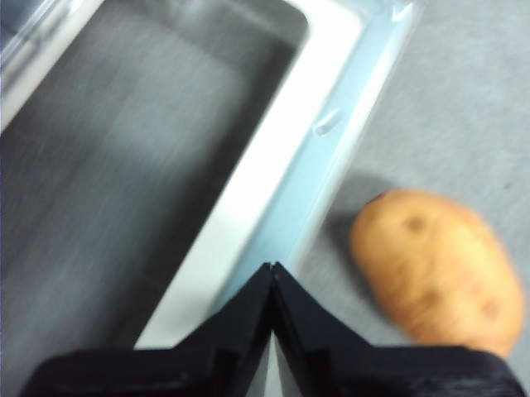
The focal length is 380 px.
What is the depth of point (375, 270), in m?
0.182
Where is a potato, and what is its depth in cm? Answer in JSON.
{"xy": [436, 268], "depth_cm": 17.5}
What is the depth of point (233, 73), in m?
0.214
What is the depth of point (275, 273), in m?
0.120
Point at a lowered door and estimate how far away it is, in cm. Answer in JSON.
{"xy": [123, 165], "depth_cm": 19.4}
